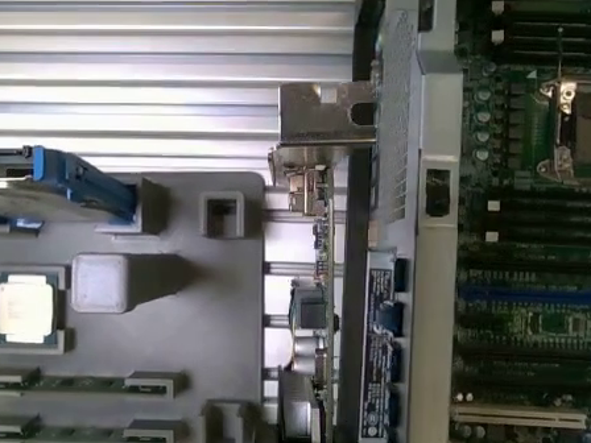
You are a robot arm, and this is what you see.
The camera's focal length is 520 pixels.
The spot at pixel (346, 222) lies at roughly 0.374 meters from the camera.
The depth of the spot at pixel (161, 107) is 0.391 meters.
Checking the spot at pixel (40, 342) against the spot at pixel (118, 284), the farther from the camera turns out to be the spot at pixel (40, 342).
Relative to the camera, the spot at pixel (435, 75) sits at a depth of 0.217 meters.
The spot at pixel (58, 280) is at a depth of 0.364 meters.
In the real scene, the spot at pixel (346, 222) and the spot at pixel (228, 286) are separated by 0.096 meters, point to point.
The spot at pixel (228, 286) is at a depth of 0.374 meters.
